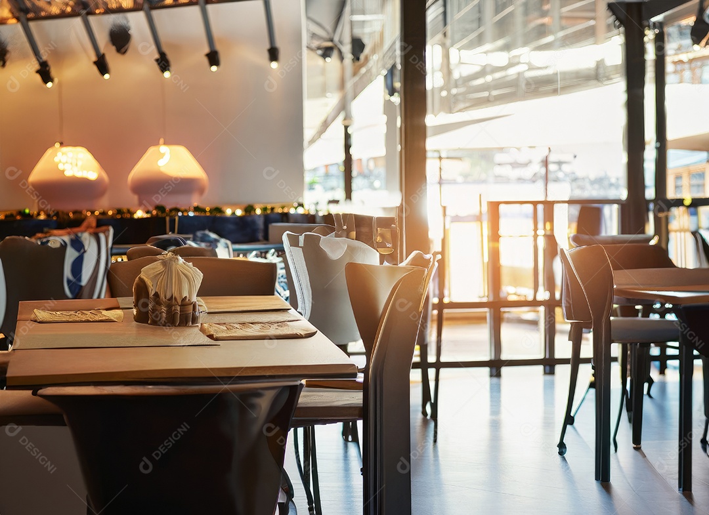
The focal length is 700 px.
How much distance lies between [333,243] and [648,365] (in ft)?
6.95

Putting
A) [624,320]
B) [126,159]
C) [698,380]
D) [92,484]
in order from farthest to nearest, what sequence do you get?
[126,159]
[698,380]
[624,320]
[92,484]

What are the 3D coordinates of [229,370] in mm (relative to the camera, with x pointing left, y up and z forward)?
(230, -209, 1280)

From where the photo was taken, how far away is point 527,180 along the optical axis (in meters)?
6.83

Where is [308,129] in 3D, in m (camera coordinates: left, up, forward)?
(0.56, 1.56, 8.47)

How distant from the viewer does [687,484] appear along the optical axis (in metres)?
2.77

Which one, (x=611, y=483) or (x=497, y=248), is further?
(x=497, y=248)

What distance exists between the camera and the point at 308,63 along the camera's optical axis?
8.66 m

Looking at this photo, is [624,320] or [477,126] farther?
[477,126]

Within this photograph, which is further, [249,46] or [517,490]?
[249,46]

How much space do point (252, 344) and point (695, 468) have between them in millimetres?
2388

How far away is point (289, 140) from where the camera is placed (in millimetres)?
8734

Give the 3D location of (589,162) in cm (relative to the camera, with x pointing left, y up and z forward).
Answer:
(-214, 87, 633)

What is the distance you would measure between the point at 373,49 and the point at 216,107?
7.99ft

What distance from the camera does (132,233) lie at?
7.26 meters

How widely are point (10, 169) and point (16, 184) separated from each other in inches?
7.7

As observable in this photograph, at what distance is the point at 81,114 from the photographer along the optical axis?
8.61 metres

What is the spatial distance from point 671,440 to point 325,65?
621 cm

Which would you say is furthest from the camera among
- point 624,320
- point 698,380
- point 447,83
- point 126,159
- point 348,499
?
point 126,159

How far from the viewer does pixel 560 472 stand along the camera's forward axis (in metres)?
3.00

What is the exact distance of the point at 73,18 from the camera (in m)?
8.64

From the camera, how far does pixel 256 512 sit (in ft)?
4.30

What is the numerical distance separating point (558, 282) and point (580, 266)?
320 centimetres
